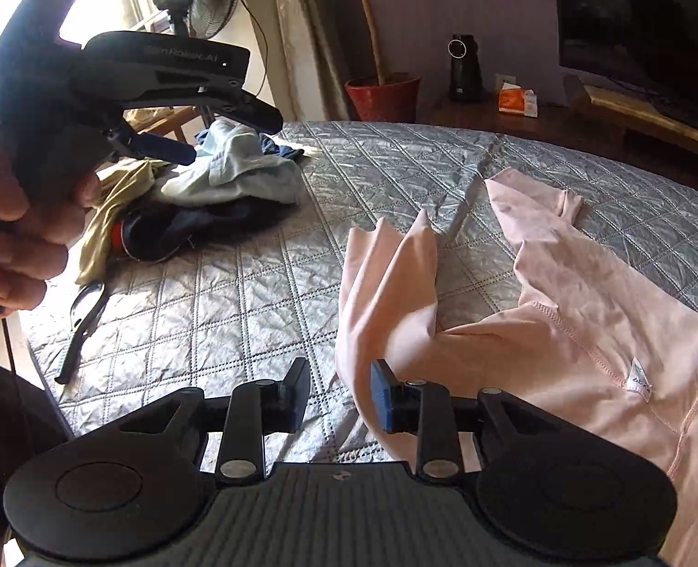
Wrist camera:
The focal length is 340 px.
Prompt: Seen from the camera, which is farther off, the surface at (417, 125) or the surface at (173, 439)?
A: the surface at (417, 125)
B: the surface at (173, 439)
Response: A

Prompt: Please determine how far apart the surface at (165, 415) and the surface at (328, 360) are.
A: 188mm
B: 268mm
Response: A

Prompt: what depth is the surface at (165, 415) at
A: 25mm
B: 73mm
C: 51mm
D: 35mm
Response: B

